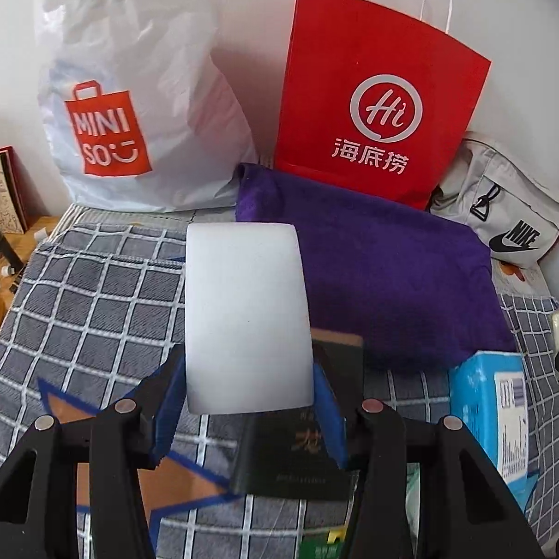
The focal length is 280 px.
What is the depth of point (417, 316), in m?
0.273
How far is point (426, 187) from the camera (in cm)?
30.8
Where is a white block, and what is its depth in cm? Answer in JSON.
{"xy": [247, 326], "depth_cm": 10.6}
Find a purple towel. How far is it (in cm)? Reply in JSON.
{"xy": [399, 276], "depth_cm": 30.2}
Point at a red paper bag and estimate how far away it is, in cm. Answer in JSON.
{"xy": [381, 93], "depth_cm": 22.4}
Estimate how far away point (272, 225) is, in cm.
12.4
